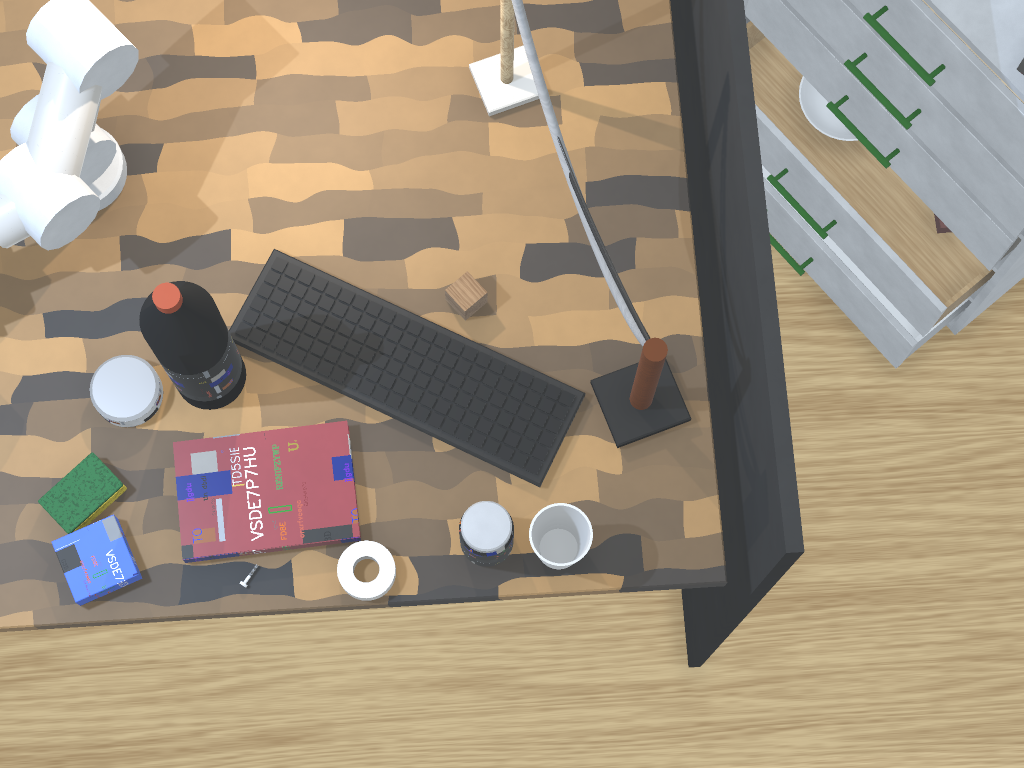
<question>quick check: the bottle near (193, 344) or pixel (942, 42) closer to cam? Tell me briefly.</question>
<answer>The bottle near (193, 344) is closer to the camera.</answer>
<question>quick check: pixel (921, 447) or pixel (207, 30) closer to cam? Tell me briefly.</question>
<answer>Pixel (207, 30) is closer to the camera.</answer>
<question>I need to know if the box near (96, 560) is closer than 3 meters to the camera.</question>
<answer>yes</answer>
